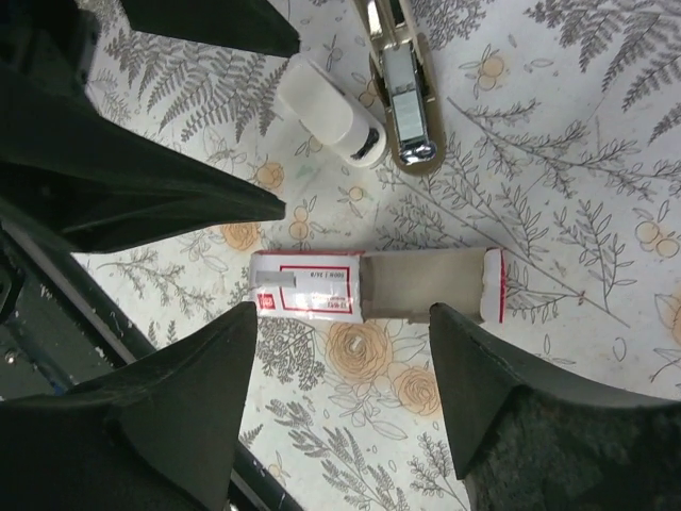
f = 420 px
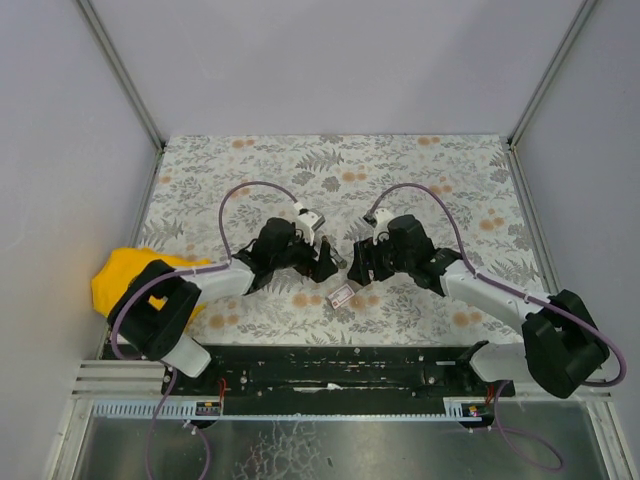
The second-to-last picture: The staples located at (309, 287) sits 229 mm from the camera.
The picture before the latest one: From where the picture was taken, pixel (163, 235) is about 169 mm away.
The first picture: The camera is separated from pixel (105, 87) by 305 mm.
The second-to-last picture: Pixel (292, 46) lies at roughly 194 mm from the camera.
